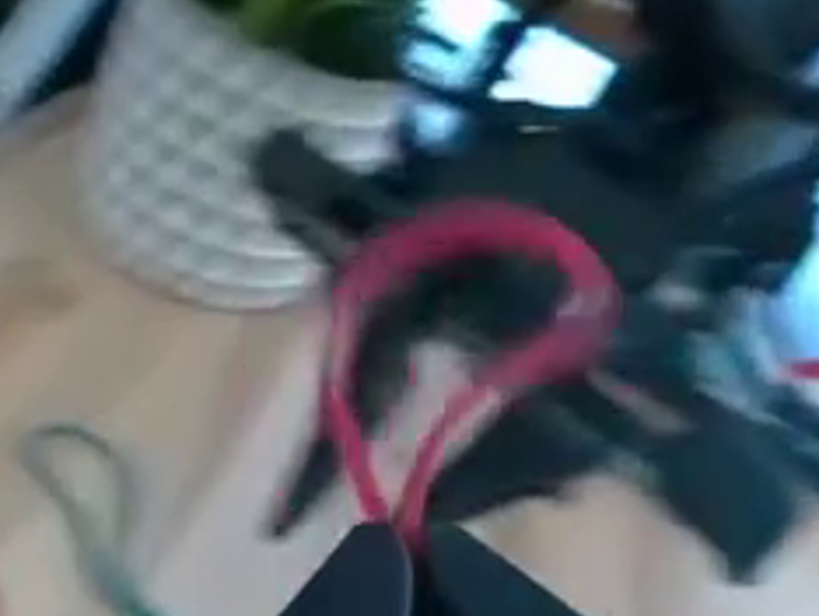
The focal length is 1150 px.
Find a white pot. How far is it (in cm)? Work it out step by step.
Position in the image: (197, 89)
Edge pixels: (144, 281), (267, 49)
Apparent span = √((267 − 144)² + (281 − 49)²) = 263 px
Physical span ≈ 11.8 cm
Distance from the camera = focal length × physical span / apparent span = 1150 × 11.8 / 263 = 51.6 cm
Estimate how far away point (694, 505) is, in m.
0.290
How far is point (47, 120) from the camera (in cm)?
60.1
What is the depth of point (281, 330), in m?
0.542
